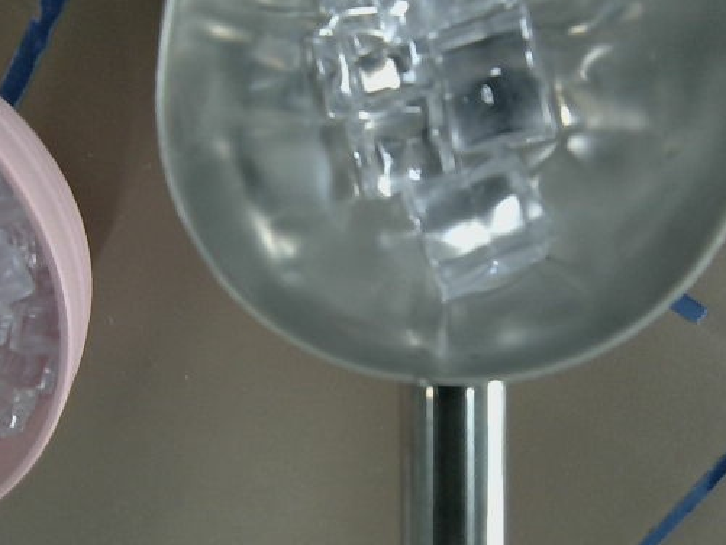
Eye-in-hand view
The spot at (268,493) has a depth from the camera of 36.1 centimeters.
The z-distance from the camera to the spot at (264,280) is 11.6 centimeters.
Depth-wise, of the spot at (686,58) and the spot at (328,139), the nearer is the spot at (328,139).
